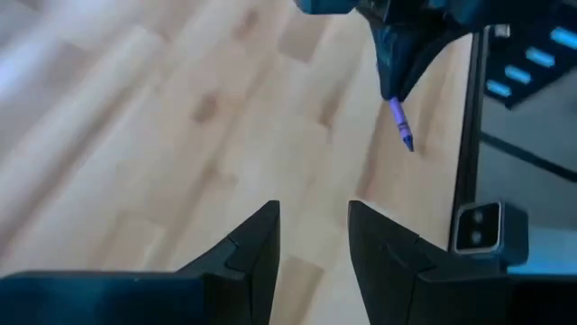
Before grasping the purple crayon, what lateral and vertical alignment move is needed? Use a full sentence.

The end effector points straight at the purple crayon after shifting 7.9 cm to the right and 1.5 cm up.

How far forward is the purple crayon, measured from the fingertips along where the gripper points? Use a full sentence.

Counting only the direction the gripper points, the purple crayon is ahead of the jaw tips by 14.6 cm.

